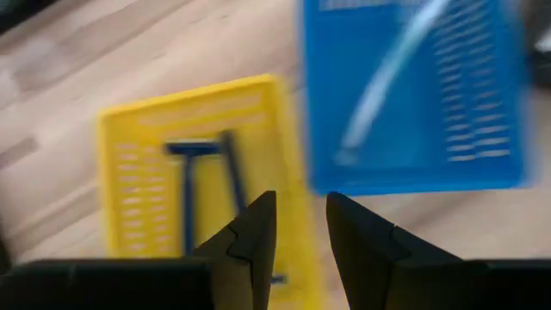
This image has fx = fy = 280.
Are my fingertips within 0.06 m of the yellow tray at (242, 106)? Reply YES or NO.
Answer:
NO
Are my fingertips within 0.14 m of the toothbrush? Reply YES or NO.
Answer:
NO
Are my fingertips within 0.3 m of the blue tray at (444, 142)? Reply YES or NO.
Answer:
YES
